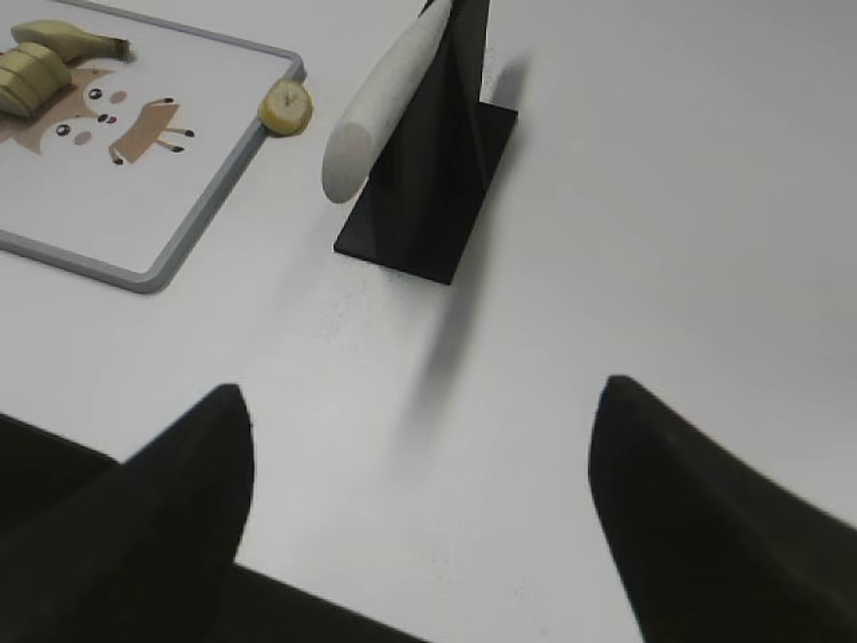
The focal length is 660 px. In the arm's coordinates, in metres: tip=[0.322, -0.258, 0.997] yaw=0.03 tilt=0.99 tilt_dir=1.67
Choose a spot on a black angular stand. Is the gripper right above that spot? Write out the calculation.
Black angular stand: pixel (449, 176)
Spot straight below the gripper: (464, 605)
Gap right in the image: about 0.003 m
Gap up in the image: about 0.256 m
Image right, in the arm's axes = (cos(yaw), sin(yaw)) = (cos(0.03), sin(0.03)) = (1.000, 0.030)
Image up, in the arm's axes = (-sin(yaw), cos(yaw)) = (-0.030, 1.000)
Move = gap right * image right + gap up * image up = 0.003 * (1.000, 0.030) + 0.256 * (-0.030, 1.000) = (-0.005, 0.256) m
New position = tip + move = (0.322, -0.258) + (-0.005, 0.256) = (0.317, -0.002) m
Length of the move = sqrt((-0.005)^2 + 0.256^2) = 0.256 m
Lined up (within 0.02 m)? 0.256 >= 0.02, so no
